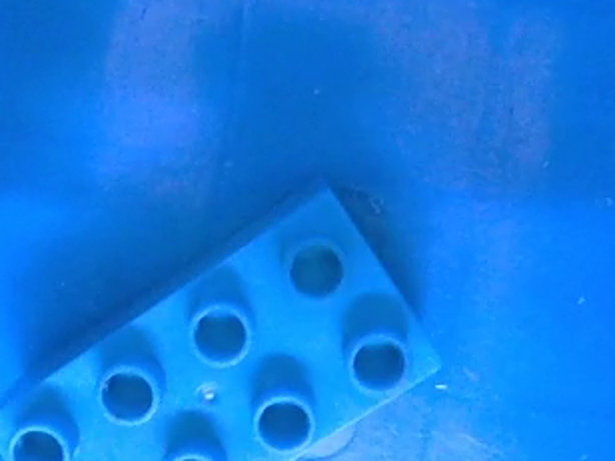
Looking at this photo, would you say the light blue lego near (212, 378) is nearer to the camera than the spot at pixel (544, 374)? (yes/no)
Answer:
Yes.
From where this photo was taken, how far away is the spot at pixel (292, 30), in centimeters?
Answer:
12.1
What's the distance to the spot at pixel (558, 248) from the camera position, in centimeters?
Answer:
12.9
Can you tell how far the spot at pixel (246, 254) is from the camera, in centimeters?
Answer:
10.9
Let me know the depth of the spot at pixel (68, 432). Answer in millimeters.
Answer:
111
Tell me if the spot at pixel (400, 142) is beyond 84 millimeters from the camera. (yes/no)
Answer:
Yes.
